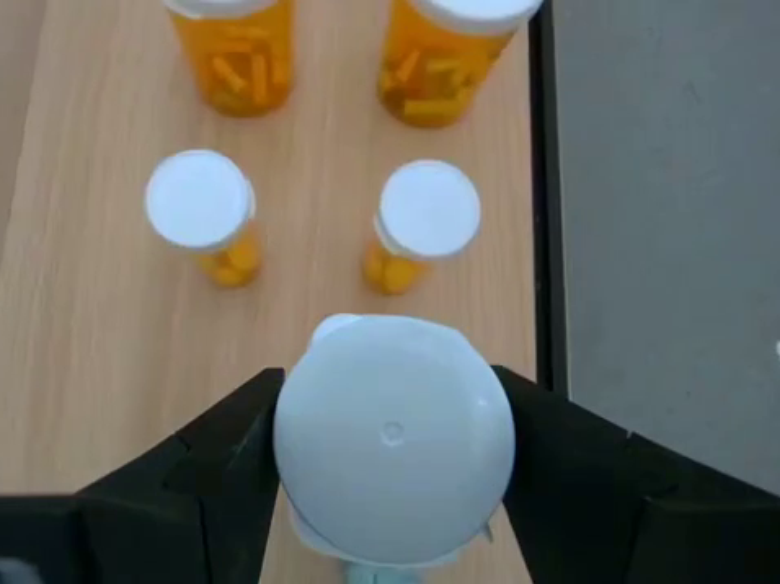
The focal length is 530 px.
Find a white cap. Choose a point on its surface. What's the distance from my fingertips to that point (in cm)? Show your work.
Where the fingertips would meet: pixel (379, 385), depth ≈ 10.9 cm
White cap: pixel (198, 190), depth ≈ 13.4 cm
Forward = object depth - fingertip depth = 13.4 - 10.9 = 2.5 cm
Right of the fingertips ≈ -4.4 cm
Down from the fingertips ≈ -4.5 cm
Straight-line distance = sqrt(forward^2 + right^2 + down^2) = sqrt(2.5^2 + (-4.4)^2 + (-4.5)^2) = 6.8 cm
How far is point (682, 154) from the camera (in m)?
1.03
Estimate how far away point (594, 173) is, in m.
1.02
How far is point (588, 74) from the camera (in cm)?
107.0
